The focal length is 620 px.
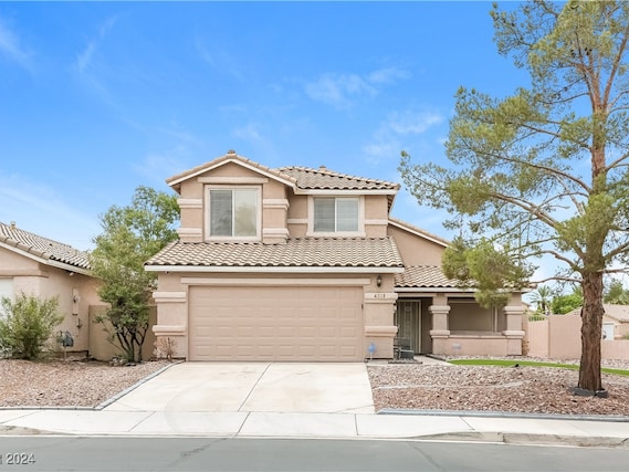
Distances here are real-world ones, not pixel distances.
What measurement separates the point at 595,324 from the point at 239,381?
8.06 metres

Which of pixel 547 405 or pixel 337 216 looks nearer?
pixel 547 405

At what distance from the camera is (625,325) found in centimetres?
5520

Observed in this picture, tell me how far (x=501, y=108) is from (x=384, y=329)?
805 cm

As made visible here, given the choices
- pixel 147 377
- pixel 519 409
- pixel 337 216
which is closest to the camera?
pixel 519 409

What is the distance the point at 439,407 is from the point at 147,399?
5.95m

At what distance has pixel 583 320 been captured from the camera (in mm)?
12889

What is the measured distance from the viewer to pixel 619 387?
45.4ft

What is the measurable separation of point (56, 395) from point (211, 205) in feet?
30.6

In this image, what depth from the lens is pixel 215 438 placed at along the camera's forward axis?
967 centimetres

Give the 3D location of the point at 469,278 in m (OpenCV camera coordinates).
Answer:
(3.39, 0.92, 13.52)

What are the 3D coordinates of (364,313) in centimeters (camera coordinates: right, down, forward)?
(149, 232, 1855)

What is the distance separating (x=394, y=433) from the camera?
990 centimetres

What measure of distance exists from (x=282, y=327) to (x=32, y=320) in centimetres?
716

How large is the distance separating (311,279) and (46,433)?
383 inches

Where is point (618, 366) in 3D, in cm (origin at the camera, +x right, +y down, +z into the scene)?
(1036, 445, 2092)

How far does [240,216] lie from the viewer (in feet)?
69.6

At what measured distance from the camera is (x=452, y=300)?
23.9 m

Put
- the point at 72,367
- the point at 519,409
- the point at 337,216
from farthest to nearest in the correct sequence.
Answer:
the point at 337,216 > the point at 72,367 > the point at 519,409

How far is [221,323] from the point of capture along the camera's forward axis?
18.7 m

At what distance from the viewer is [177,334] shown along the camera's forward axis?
60.9ft

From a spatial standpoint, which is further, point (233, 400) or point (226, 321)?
point (226, 321)

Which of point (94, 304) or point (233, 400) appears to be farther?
point (94, 304)
